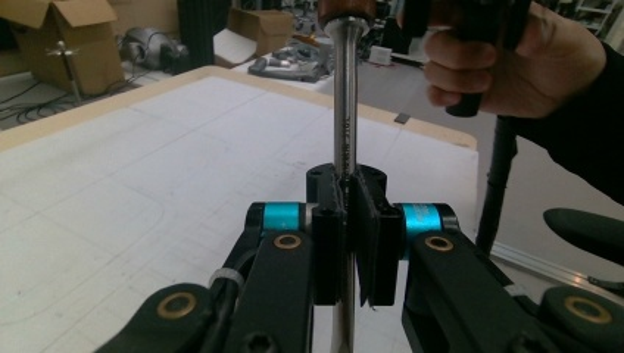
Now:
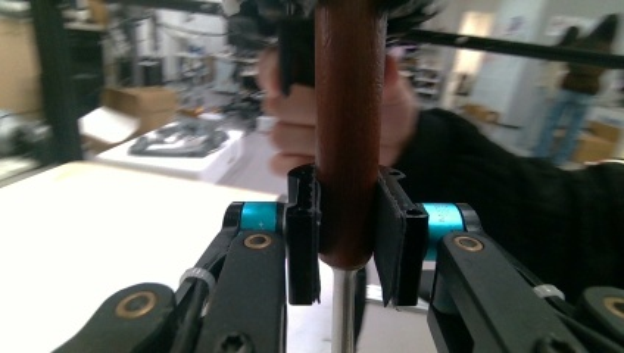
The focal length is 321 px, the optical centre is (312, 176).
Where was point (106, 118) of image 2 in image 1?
[230, 40]
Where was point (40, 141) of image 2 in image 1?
[179, 58]
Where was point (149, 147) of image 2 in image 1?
[266, 68]
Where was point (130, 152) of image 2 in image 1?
[249, 71]
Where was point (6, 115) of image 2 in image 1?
[154, 33]
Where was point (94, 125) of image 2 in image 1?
[220, 46]
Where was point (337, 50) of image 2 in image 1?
moved
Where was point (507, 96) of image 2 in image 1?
out of view
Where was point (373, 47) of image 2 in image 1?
moved
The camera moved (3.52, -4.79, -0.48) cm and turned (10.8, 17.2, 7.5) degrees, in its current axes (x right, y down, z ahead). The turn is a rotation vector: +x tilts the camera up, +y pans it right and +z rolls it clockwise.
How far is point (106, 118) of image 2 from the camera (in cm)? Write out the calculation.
Same point in image 1: (230, 40)
Lens distortion: small
Without the rotation = (230, 40) rotated by (-10.8, -17.2, -7.5) degrees = (109, 113)
Disparity in y = 113 - 118 = -5 px, too small to triangulate
Estimated depth ≈ 243.4 cm
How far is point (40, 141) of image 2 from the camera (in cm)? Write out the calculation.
Same point in image 1: (179, 58)
Lens distortion: small
Without the rotation = (179, 58) rotated by (-10.8, -17.2, -7.5) degrees = (43, 134)
Disparity in y = 134 - 141 = -7 px, too small to triangulate
Estimated depth ≈ 198.5 cm
